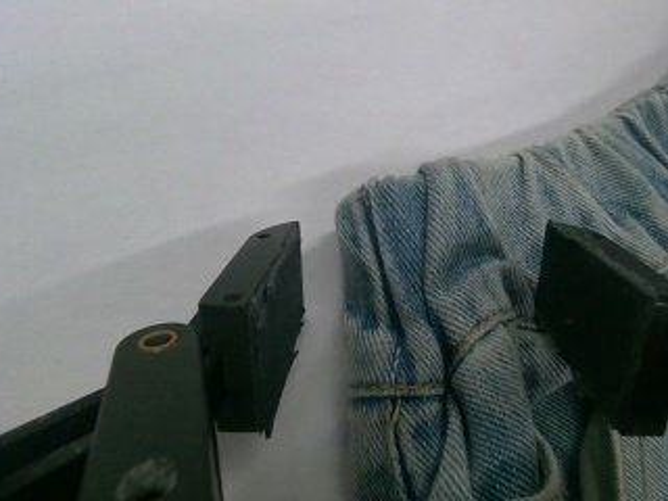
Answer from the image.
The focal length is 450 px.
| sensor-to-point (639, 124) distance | 12.8cm |
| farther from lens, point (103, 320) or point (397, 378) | Point (103, 320) |
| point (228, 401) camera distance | 6.9cm |
